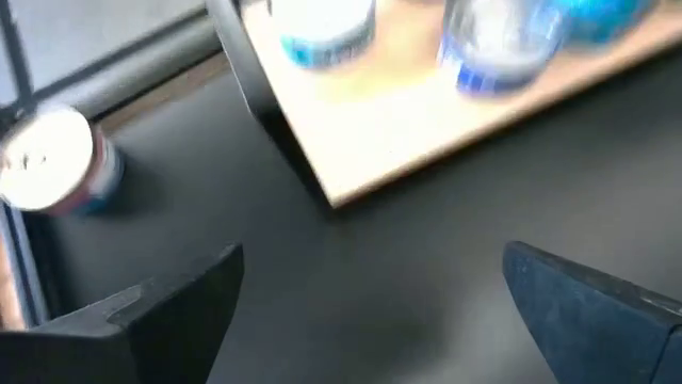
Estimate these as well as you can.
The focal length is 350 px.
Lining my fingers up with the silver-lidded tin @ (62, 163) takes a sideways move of ten inches to the left.
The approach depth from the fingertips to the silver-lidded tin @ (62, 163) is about seven inches.
